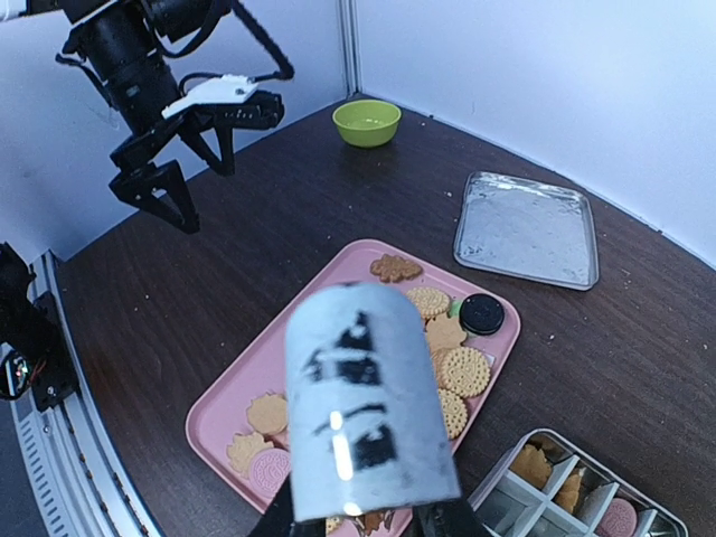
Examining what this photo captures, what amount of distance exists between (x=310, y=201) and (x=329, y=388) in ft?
1.534

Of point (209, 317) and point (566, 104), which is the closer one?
point (209, 317)

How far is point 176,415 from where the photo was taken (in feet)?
1.079

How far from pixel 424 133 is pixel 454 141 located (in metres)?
0.057

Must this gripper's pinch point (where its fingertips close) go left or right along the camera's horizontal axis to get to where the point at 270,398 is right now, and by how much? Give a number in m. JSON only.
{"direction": "left", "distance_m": 0.087}

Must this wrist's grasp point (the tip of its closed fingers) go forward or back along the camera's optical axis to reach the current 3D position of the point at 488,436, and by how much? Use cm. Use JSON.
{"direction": "forward", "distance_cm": 21.2}

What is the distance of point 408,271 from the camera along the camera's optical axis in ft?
1.378

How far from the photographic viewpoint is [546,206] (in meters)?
0.499

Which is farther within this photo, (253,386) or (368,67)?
(368,67)

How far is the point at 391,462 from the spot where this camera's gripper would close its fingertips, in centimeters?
2.6

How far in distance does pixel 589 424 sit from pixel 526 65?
1.698ft

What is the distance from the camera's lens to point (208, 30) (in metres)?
0.256

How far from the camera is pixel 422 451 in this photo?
0.074m

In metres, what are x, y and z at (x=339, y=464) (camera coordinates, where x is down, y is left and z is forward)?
(0.041, 0.005, 0.071)

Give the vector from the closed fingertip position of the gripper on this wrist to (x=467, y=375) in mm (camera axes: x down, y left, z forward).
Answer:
(45, -92, 234)

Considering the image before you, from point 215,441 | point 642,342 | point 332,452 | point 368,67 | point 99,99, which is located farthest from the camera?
point 368,67

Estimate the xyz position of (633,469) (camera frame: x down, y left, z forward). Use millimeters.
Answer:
(193, -255, 259)

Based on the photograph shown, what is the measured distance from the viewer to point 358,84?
808 millimetres

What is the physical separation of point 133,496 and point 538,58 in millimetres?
648

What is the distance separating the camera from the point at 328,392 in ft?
0.270

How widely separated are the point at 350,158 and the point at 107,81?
41.4cm

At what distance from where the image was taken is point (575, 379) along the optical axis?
33.1 cm

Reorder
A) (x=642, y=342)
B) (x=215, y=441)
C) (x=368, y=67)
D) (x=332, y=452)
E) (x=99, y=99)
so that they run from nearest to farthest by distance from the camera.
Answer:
(x=332, y=452), (x=215, y=441), (x=642, y=342), (x=99, y=99), (x=368, y=67)

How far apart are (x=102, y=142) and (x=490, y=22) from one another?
66.2cm

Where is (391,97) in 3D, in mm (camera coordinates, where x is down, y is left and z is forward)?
(-364, -59, 769)

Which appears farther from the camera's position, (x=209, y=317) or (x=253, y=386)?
(x=209, y=317)

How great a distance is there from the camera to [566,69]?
464mm
